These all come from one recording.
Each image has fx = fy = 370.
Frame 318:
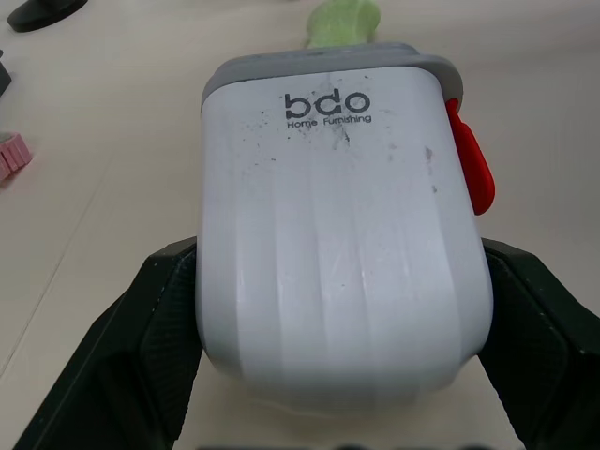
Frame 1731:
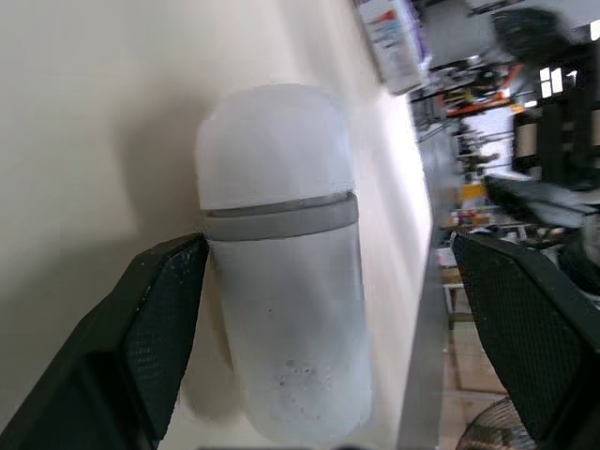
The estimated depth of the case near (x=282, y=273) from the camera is 0.088 metres.
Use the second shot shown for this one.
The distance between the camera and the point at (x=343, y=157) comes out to 0.096 metres.
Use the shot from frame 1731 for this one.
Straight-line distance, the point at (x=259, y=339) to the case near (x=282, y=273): 0.020 metres.
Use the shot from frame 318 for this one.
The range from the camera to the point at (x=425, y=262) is 0.069 metres.
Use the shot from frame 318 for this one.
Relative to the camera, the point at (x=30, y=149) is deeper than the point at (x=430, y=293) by 0.193 metres.
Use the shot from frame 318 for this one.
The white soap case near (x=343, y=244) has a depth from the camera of 0.071 metres.
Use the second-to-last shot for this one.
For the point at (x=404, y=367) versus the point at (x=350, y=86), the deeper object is the point at (x=350, y=86).
